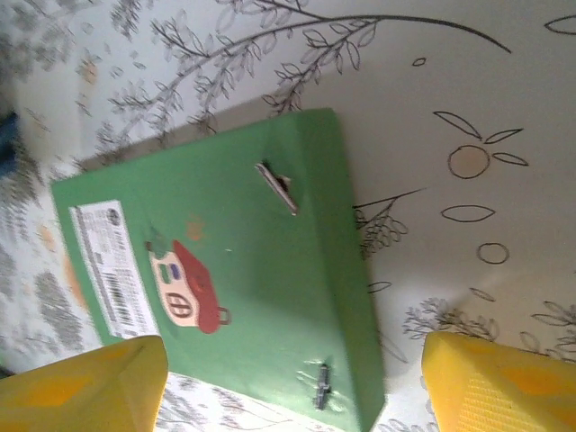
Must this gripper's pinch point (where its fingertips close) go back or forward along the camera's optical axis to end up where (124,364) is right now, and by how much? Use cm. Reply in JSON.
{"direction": "back", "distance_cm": 1.9}

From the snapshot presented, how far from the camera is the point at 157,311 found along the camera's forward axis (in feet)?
0.454

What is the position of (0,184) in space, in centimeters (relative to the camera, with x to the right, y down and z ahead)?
(-19.7, -2.1, 23.5)

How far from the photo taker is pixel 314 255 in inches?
3.44

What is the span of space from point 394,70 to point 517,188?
3.9 centimetres

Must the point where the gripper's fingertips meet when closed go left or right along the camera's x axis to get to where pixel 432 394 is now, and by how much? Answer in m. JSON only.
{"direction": "right", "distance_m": 0.035}

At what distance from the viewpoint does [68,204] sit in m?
0.157

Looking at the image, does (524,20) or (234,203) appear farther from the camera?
(234,203)

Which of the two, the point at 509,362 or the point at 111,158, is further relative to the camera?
the point at 111,158

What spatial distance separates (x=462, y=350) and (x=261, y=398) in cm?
6.9

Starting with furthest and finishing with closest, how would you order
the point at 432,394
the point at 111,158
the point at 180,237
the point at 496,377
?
the point at 111,158
the point at 180,237
the point at 432,394
the point at 496,377

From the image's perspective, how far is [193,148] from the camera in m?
0.103

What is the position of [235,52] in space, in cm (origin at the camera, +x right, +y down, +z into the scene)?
(-1.7, -5.0, 10.6)

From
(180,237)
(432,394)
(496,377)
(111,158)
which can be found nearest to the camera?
(496,377)

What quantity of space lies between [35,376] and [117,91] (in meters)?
0.112

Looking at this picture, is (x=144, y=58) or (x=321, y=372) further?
(x=144, y=58)

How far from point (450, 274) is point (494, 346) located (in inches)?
0.76

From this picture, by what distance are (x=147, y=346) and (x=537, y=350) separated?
9.4 centimetres

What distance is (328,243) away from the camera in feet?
0.287

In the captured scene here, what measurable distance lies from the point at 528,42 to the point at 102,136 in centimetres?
15.8

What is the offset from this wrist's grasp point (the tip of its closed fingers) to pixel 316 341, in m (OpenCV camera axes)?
(0.006, -0.001, 0.002)

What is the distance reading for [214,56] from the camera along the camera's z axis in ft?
0.364

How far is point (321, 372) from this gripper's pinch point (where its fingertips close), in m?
0.011

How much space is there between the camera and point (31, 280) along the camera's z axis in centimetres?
25.3

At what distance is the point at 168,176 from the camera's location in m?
0.112

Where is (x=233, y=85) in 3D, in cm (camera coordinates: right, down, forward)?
(-1.8, -4.1, 11.0)

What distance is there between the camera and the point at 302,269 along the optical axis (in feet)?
0.298
